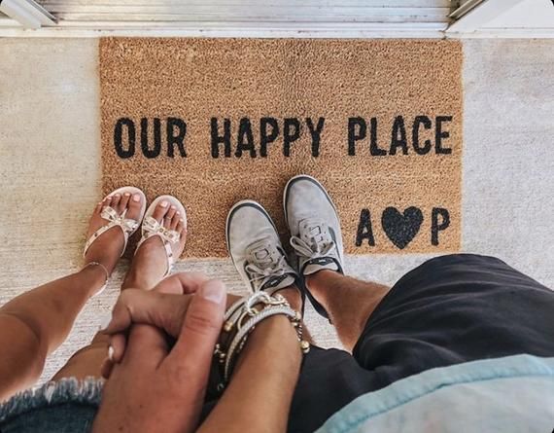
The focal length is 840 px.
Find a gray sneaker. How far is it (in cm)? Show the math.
Pixel: (313, 229)
Endpoints: (301, 174), (327, 316)
Size in the image = √((327 - 301)² + (316 - 174)²) = 144 px
Real size ≈ 29.6 cm
Distance = focal length · real size / size in the image = 840 · 29.6 / 144 = 172.7 cm
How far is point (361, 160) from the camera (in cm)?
172.9
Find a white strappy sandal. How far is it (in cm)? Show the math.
Pixel: (117, 222)
Endpoints: (94, 295), (134, 187)
Size in the image = √((134 - 94)² + (295 - 187)²) = 115 px
Real size ≈ 23.0 cm
Distance = focal length · real size / size in the image = 840 · 23.0 / 115 = 168.0 cm
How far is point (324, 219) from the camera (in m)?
1.727
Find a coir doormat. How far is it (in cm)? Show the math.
Pixel: (290, 131)
Endpoints: (103, 108), (459, 152)
Size in the image = √((459 - 103)² + (152 - 108)²) = 359 px
Real size ≈ 73.3 cm
Distance = focal length · real size / size in the image = 840 · 73.3 / 359 = 171.5 cm
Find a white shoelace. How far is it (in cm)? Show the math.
Pixel: (313, 241)
Endpoints: (291, 243), (332, 240)
Size in the image = √((332 - 291)² + (243 - 240)²) = 41 px
Real size ≈ 8.6 cm
Distance = focal length · real size / size in the image = 840 · 8.6 / 41 = 176.2 cm
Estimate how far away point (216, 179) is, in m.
1.712
